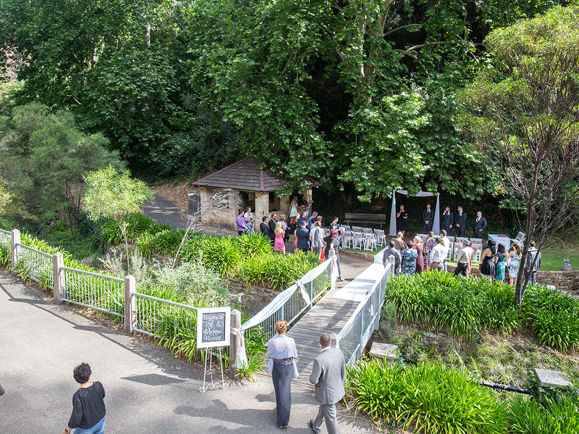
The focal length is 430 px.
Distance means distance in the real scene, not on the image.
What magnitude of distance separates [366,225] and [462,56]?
822cm

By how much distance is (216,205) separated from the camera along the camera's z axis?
15.4m

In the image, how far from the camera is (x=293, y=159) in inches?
665

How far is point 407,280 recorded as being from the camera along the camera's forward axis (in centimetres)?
1040

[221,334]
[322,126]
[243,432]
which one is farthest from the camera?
[322,126]

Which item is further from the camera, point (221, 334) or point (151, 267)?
point (151, 267)

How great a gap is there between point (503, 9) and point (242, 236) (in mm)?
13421

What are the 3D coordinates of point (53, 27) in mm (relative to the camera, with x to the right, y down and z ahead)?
(-13482, -10826, 24546)

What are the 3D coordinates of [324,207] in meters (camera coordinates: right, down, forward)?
(1.83, -0.49, 22.12)

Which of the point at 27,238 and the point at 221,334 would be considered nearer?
the point at 221,334

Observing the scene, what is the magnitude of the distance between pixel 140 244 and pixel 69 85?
57.3ft

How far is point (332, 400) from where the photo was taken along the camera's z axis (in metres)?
5.32

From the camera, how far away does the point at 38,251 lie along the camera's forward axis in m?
11.0

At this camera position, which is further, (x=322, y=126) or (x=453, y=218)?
(x=322, y=126)

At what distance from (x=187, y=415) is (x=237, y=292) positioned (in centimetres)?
632

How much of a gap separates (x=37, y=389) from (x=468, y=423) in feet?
20.9

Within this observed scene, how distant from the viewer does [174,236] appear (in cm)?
1454

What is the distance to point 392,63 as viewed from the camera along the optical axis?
56.1 ft

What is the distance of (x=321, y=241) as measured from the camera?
518 inches

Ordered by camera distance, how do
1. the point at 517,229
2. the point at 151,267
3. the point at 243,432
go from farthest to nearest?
the point at 517,229 → the point at 151,267 → the point at 243,432

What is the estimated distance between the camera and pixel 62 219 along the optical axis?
62.9 ft

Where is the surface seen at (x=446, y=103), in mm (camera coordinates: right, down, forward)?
(5866, -4250, 15966)

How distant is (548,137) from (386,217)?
1108 cm
